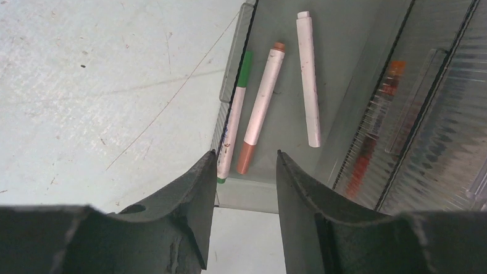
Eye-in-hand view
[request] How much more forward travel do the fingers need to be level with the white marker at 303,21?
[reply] About 5.0 in.
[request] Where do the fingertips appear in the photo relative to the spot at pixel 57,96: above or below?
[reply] Below.
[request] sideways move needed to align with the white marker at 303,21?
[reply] Right: 1.9 in.
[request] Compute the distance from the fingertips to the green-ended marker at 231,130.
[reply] About 3.6 in.
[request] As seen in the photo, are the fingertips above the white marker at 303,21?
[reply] No.
